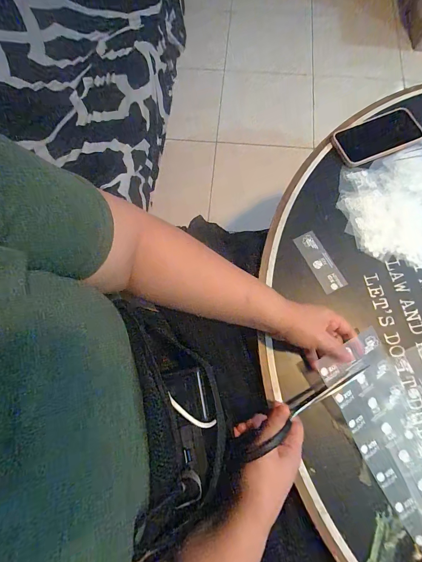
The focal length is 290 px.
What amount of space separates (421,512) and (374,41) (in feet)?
5.967

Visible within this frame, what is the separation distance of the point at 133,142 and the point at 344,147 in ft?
2.349

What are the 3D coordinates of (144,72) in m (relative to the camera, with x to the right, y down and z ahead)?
(-0.223, -0.712, 0.956)

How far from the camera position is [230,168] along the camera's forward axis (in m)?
1.309

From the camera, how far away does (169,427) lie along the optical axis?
0.325 metres

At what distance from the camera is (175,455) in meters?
0.315

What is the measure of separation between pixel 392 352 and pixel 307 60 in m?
1.524

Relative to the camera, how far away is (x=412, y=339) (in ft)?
1.403

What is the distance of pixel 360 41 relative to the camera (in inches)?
53.78

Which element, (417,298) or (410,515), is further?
(417,298)

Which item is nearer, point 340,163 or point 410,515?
point 410,515

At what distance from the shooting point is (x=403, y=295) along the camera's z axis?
44.6cm

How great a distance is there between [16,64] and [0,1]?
0.189 m

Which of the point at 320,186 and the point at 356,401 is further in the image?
the point at 320,186

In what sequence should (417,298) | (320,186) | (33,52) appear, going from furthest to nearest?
(33,52) → (320,186) → (417,298)

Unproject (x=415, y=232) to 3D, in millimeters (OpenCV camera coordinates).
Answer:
(336, -81, 470)

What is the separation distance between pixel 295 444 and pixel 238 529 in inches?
4.18

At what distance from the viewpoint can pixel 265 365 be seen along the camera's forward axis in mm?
430

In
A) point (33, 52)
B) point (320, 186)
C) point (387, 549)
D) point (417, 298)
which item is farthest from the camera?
point (33, 52)

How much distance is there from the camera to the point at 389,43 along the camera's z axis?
4.331 ft

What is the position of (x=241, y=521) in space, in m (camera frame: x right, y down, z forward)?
(0.031, 0.240, 0.299)

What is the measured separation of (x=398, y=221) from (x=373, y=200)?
5.4cm

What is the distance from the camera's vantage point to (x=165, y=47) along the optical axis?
1.125 meters
